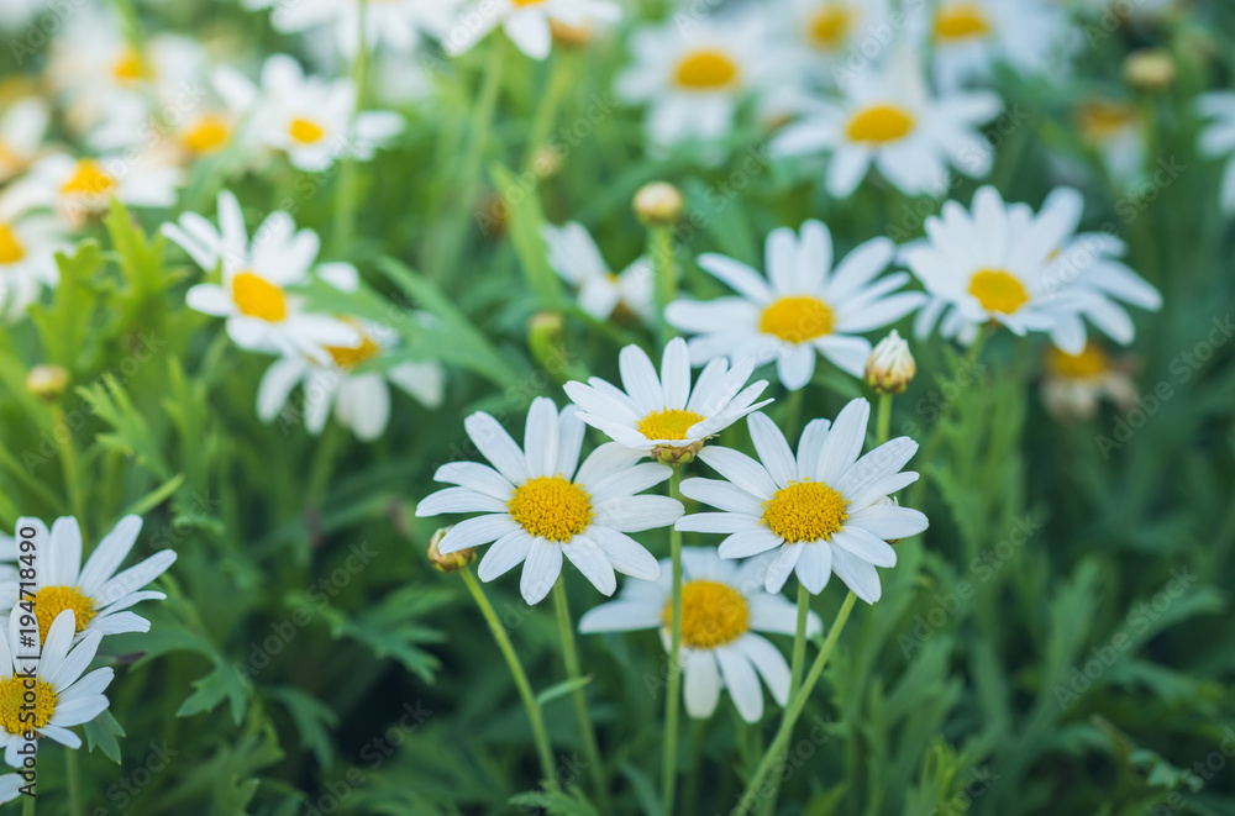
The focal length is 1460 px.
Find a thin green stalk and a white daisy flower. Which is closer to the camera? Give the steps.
Thin green stalk: at (471, 163), depth ≈ 31.9 cm
White daisy flower: at (552, 503), depth ≈ 21.3 cm
Compare the depths: 21.3 < 31.9
Closer: white daisy flower
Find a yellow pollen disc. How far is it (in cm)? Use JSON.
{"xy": [805, 511], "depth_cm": 20.7}
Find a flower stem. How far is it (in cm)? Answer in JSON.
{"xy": [516, 675], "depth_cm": 22.1}
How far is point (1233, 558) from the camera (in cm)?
30.8
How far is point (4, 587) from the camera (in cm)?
21.6
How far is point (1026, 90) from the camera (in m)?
0.35
